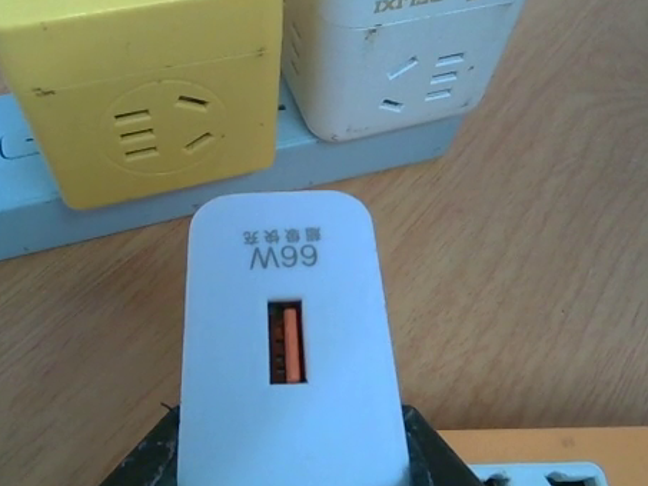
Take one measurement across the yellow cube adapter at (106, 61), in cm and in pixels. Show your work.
Real span ≈ 5.7 cm
Edges: (4, 71), (281, 44)
Apparent span = √((281 − 4)² + (71 − 44)²) = 278 px
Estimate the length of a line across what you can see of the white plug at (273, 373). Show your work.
Real span ≈ 2.8 cm
Edges: (182, 373), (395, 373)
Apparent span = 395 − 182 = 213 px
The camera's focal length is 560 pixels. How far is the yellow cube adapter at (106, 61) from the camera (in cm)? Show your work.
Distance = focal length × real span ÷ apparent span = 560 × 5.7 ÷ 278 = 11.5 cm
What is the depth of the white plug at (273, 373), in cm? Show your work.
Distance = focal length × real span ÷ apparent span = 560 × 2.8 ÷ 213 = 7.4 cm
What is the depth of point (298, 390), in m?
0.073
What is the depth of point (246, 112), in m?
0.139
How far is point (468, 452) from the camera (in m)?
0.119
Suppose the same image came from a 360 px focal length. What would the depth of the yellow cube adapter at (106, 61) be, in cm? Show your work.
Distance = focal length × real span ÷ apparent span = 360 × 5.7 ÷ 278 = 7.4 cm
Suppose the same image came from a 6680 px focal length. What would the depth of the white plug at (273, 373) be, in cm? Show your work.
Distance = focal length × real span ÷ apparent span = 6680 × 2.8 ÷ 213 = 87.8 cm
